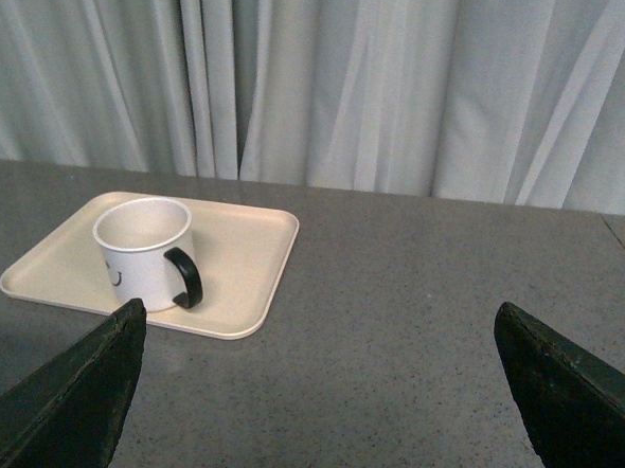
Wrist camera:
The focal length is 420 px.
**Question:** Would the hand remain short of the plate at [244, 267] following a 100mm forward move along its axis? Reply YES or NO.
**Answer:** YES

**Question:** sideways offset the plate vs gripper
**Answer:** left: 59mm

**Question:** How far ahead, along the approach direction, is the mug from the gripper fingers?
**Answer:** about 242mm

**Question:** need to line the fingers up with the mug, which way, left or right?
**Answer:** left

